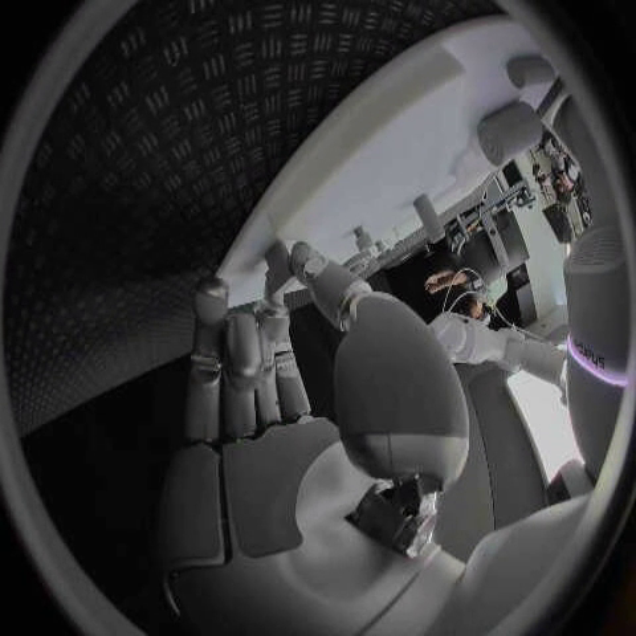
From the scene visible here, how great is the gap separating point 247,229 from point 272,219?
16 millimetres

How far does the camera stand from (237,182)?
0.064 m

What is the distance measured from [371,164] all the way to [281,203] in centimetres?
4.3

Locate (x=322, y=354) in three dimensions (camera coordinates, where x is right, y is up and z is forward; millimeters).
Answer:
(30, -92, 556)

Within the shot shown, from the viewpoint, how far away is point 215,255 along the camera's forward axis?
0.321 feet

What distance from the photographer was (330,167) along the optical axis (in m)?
0.061

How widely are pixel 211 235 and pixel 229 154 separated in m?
0.040

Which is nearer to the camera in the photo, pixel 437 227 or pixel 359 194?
pixel 359 194

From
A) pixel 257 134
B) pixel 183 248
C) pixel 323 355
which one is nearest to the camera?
pixel 257 134

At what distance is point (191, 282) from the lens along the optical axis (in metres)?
0.105

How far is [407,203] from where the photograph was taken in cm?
13.1

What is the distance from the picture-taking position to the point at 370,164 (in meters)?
0.066

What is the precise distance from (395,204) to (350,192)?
0.067 metres

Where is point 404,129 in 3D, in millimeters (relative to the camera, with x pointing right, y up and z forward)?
(37, 60, 51)

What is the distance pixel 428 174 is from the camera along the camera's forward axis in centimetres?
10.0

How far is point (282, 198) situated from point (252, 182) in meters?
0.015

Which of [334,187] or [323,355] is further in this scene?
[323,355]

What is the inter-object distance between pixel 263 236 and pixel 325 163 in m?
0.051

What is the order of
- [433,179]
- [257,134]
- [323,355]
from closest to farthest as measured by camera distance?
[257,134] → [433,179] → [323,355]

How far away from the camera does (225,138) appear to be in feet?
0.148

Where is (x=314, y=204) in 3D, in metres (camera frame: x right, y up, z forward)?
(0.001, 0.041, 0.075)

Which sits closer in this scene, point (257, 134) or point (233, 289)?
point (257, 134)

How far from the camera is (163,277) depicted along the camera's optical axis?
3.22 inches
